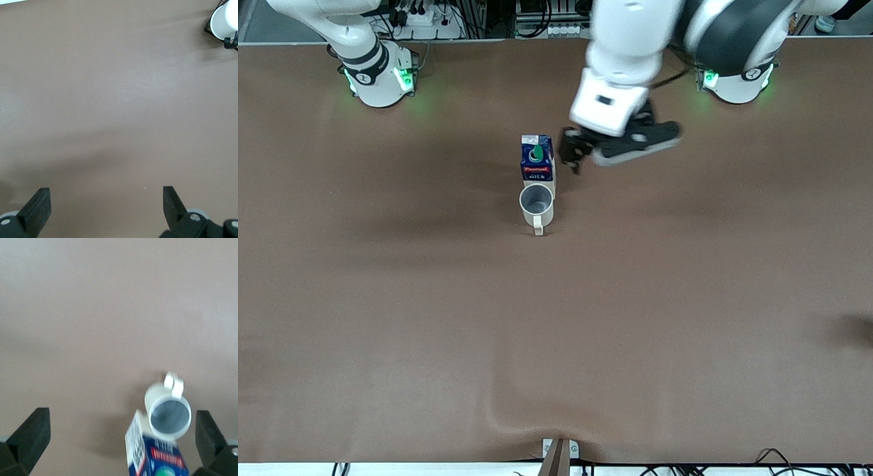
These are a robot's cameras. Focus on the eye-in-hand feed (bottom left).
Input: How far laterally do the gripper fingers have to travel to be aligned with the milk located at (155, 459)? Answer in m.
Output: 0.038 m to the right
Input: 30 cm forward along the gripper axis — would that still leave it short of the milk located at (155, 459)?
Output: no
